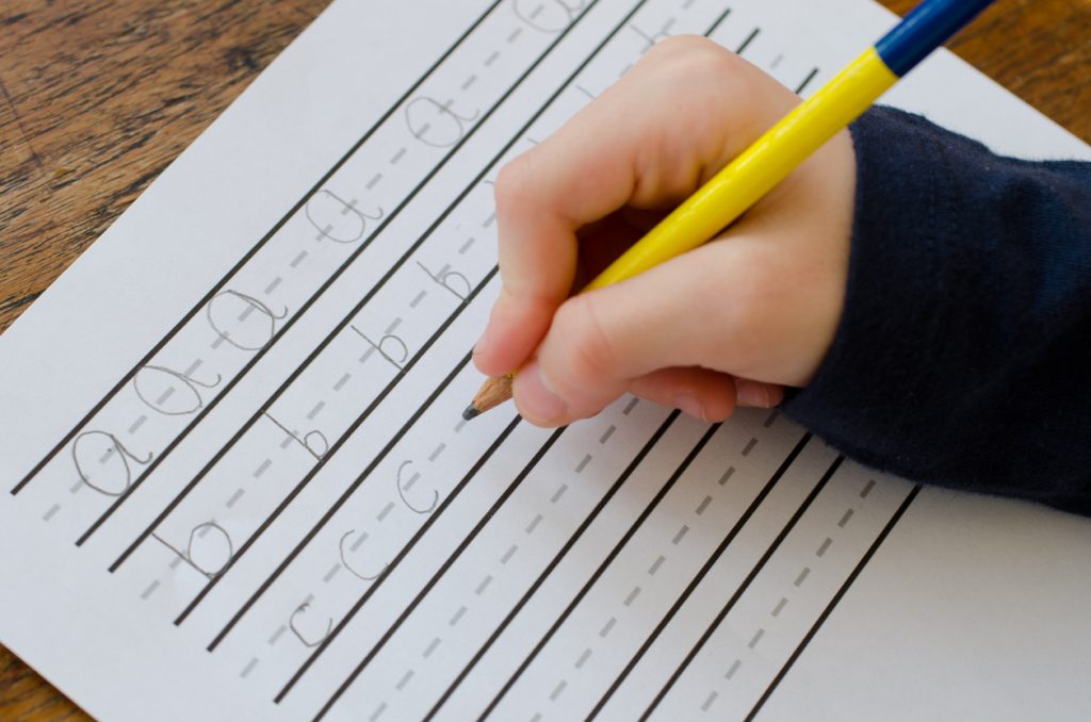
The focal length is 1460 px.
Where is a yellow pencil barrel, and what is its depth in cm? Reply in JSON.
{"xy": [756, 168], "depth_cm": 24.7}
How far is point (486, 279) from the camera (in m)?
0.297
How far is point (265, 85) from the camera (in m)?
0.303
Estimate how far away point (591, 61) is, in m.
0.312
